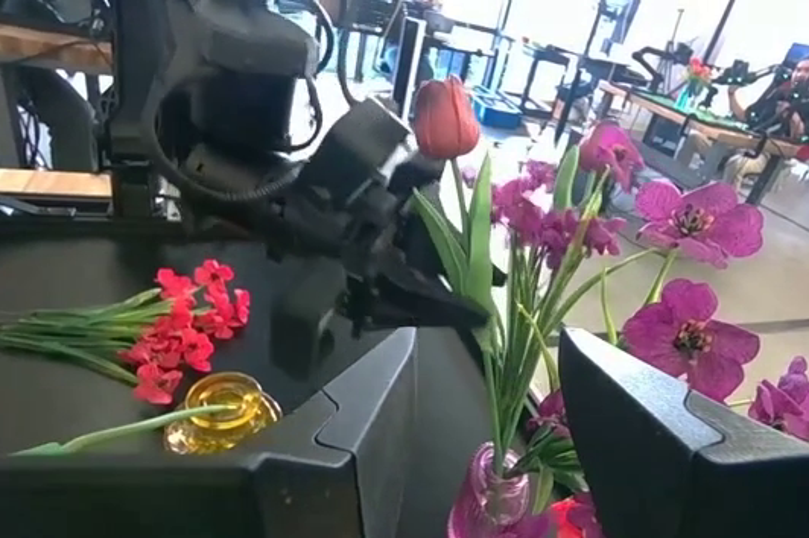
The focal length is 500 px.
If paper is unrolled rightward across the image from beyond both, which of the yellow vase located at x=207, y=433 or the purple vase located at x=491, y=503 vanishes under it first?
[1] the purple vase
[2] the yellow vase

[2] the yellow vase

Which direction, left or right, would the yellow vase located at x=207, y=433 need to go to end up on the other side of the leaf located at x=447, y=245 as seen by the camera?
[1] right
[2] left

[1] right

